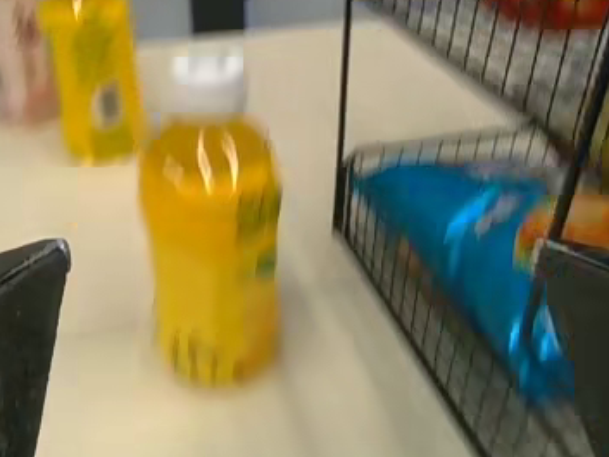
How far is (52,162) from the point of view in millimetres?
475

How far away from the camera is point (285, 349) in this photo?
35.0 cm

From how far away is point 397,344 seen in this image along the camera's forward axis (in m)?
0.360

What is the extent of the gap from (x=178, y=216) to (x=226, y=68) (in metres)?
0.060

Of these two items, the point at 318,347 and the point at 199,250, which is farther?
the point at 318,347

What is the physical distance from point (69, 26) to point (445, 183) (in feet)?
0.815

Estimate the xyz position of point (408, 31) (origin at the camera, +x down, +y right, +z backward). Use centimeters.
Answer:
(-8.5, 4.4, -29.4)

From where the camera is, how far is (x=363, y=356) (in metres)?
0.351

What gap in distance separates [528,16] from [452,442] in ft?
0.617

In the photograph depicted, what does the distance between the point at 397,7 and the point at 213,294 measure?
16.1cm

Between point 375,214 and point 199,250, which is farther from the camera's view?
point 375,214

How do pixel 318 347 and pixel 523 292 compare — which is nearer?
pixel 523 292

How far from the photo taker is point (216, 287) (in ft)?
0.916

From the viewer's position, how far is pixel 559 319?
0.333ft

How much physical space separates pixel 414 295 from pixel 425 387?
48mm

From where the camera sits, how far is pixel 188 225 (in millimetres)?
261

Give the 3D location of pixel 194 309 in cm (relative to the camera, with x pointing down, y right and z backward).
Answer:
(3.5, -4.8, -29.0)

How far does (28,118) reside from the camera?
508mm

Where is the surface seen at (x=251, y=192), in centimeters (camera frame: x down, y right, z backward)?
(-1.4, -2.1, -25.9)

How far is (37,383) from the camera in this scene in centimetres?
8.5

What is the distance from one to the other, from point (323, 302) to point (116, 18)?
22.1 centimetres
